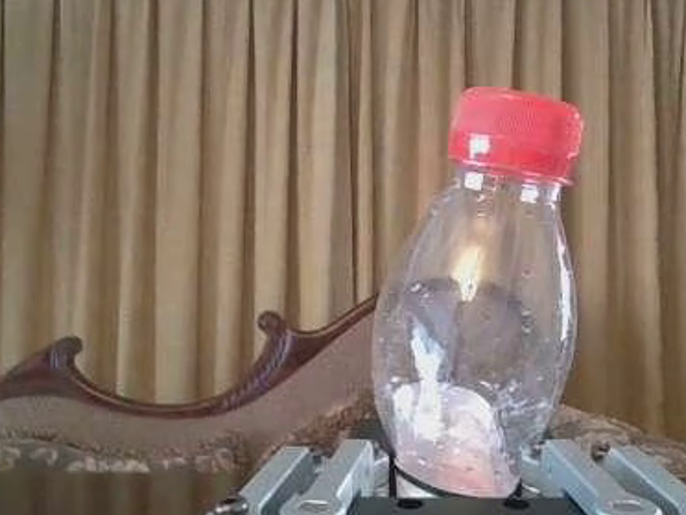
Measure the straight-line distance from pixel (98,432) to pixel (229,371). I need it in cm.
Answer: 67 cm
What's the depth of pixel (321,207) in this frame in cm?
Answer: 256 cm
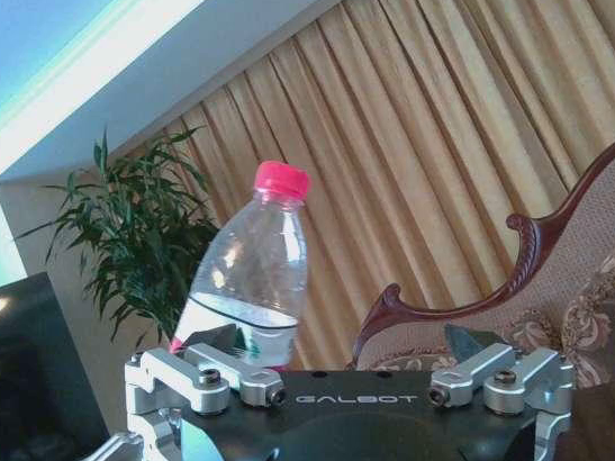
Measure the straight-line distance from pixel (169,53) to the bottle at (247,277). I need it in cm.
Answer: 210 cm
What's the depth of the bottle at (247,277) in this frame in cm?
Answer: 24 cm
